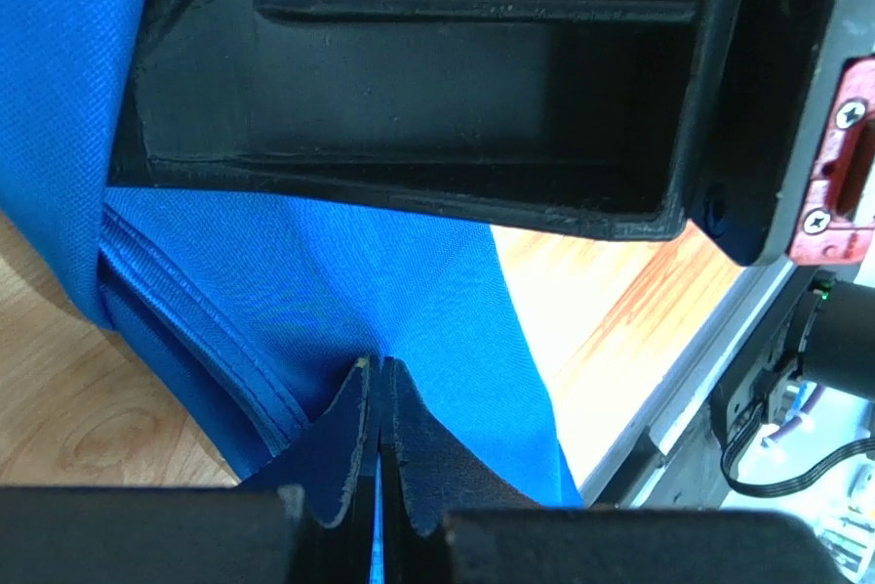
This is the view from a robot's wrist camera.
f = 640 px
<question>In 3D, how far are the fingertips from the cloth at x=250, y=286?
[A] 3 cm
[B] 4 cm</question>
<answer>[B]</answer>
